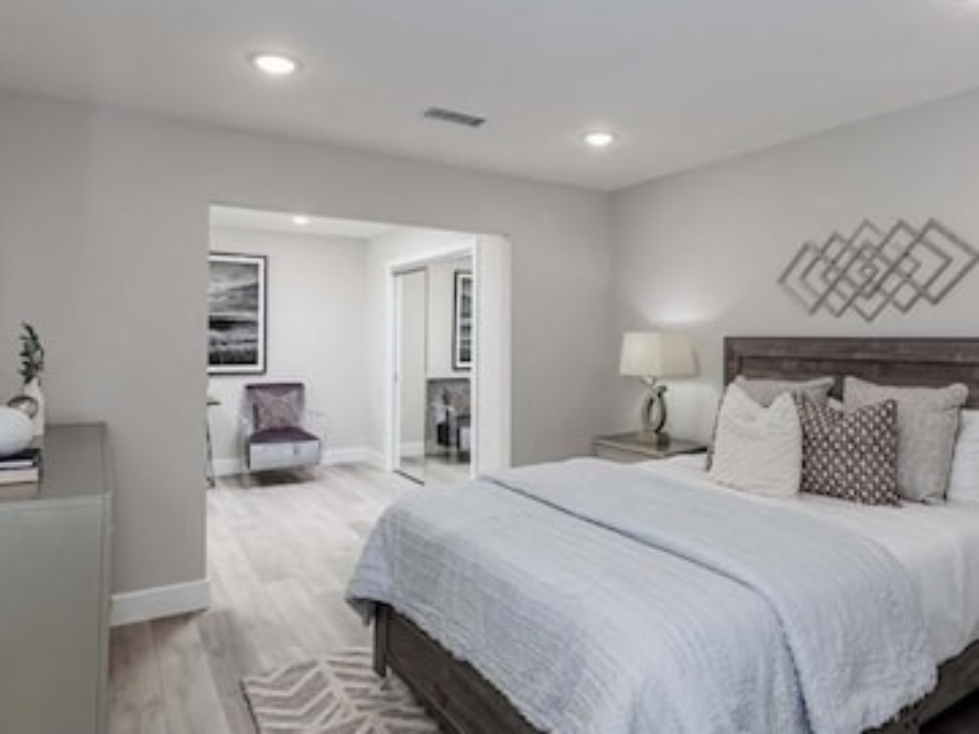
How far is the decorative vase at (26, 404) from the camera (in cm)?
273.4
